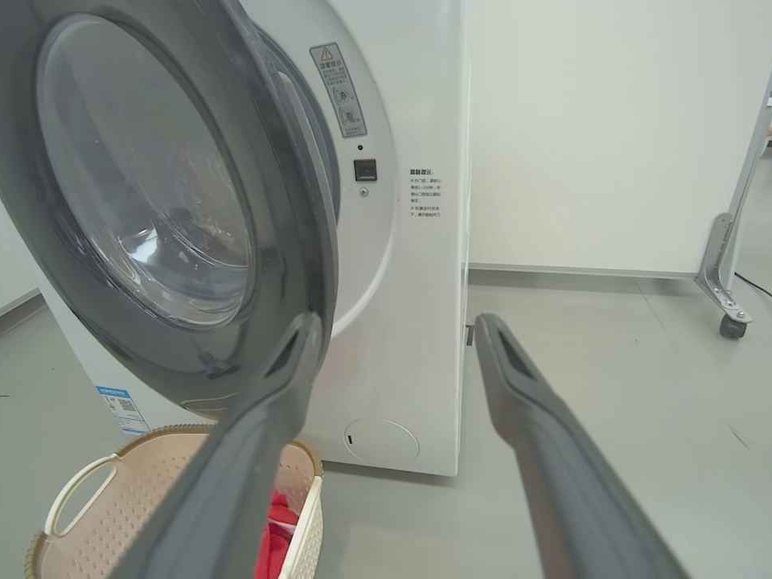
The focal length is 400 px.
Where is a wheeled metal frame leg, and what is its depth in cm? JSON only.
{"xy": [709, 276], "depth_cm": 87.3}
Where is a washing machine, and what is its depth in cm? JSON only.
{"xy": [223, 137], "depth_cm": 24.3}
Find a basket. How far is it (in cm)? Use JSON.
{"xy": [77, 552], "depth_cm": 40.4}
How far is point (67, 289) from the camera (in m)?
0.460
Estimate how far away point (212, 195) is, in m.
0.414
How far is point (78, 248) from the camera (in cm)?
45.2
